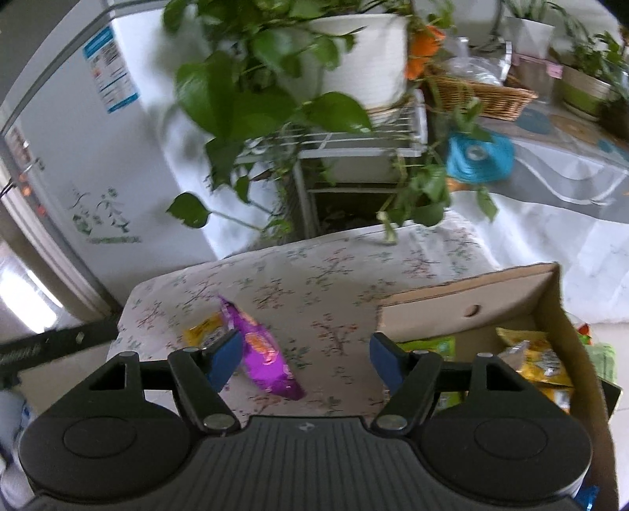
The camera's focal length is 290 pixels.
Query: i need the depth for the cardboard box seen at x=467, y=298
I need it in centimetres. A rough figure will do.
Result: 23 cm from the camera.
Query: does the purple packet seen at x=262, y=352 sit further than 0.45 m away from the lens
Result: Nope
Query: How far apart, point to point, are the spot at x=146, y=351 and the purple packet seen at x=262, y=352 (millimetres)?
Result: Roughly 218 mm in a straight line.
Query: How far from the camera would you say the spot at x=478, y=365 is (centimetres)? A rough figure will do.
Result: Close to 7 cm.
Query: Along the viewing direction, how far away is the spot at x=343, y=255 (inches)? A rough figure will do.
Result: Depth: 16 in.
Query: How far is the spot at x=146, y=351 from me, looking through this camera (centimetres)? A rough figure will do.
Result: The camera is 35 cm from the spot at x=146, y=351.
